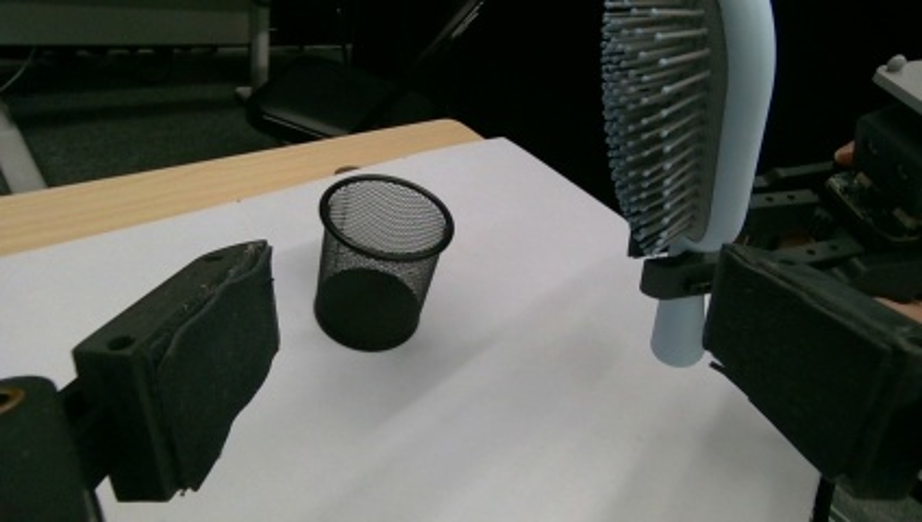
Length of the straight line joining the cup located at (388, 225) and the brush handle located at (677, 344)? I need it in centimetres. Reply in plain English.
~22.1 centimetres
Farther one, the cup or the brush handle located at (677, 344)? Reply in plain English.
The cup, it's more distant.
Before I pick it up, is the cup wider than 3 centimetres?
yes
If you measured the cup with a tape, what would you get along its longest side? I need it in centimetres. Reply in plain English.
12.6 centimetres end to end.
